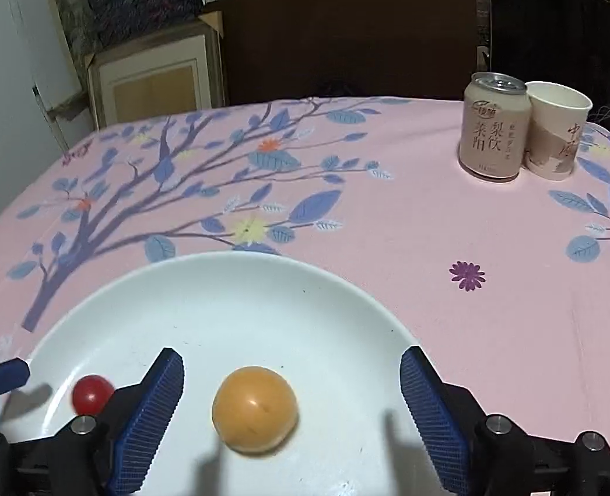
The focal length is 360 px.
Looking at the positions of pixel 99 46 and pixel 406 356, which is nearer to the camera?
pixel 406 356

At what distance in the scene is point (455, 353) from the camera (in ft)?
0.627

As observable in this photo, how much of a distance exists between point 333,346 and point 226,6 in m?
1.210

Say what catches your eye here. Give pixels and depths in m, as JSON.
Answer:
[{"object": "pink counter", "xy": [554, 341], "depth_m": 0.181}, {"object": "paper cup", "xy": [555, 131], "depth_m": 0.257}, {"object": "can", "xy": [494, 126], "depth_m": 0.266}]

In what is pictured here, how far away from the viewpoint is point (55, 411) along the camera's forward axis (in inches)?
6.74

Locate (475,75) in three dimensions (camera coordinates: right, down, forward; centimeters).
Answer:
(15.7, -15.9, 27.7)

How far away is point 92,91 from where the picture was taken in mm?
1213

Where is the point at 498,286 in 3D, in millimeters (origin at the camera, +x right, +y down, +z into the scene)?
(133, 25, 220)

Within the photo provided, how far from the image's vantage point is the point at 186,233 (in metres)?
0.301

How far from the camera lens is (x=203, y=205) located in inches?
12.94

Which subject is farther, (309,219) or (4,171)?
(4,171)

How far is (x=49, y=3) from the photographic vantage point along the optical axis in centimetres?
91.8

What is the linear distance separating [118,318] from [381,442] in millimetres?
178

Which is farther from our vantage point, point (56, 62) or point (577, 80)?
point (56, 62)

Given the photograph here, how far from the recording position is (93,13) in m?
1.125

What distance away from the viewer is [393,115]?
15.83 inches

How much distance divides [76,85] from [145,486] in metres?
1.617

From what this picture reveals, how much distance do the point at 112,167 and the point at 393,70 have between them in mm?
918
